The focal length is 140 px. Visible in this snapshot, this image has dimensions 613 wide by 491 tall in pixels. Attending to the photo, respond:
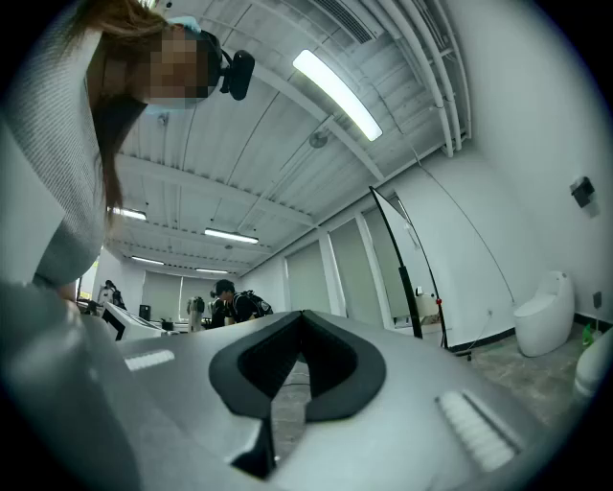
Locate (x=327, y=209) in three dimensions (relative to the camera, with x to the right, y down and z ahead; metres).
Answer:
(0.438, -0.647, 2.859)

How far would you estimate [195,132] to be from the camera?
3.838ft

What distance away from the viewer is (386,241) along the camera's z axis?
2.173m

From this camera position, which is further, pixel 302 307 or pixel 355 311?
pixel 302 307

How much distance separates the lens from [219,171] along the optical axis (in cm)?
173.4

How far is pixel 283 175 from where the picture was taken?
2.016 metres

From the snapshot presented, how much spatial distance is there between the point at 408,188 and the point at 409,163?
15.10 inches

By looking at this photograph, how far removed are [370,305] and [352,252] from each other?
3.231 ft

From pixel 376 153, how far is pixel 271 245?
3434mm

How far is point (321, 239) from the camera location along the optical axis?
3139 mm

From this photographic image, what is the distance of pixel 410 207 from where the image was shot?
186.5 centimetres

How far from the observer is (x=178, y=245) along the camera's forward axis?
131.12 inches

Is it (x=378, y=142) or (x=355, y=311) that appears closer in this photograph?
(x=378, y=142)

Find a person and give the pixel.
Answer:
(230, 301)

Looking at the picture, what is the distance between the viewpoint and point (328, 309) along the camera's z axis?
2727 millimetres

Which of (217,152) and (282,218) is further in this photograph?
(282,218)

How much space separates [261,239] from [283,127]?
2803 millimetres

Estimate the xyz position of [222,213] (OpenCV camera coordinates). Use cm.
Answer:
(-159.3, -54.3, 254.0)
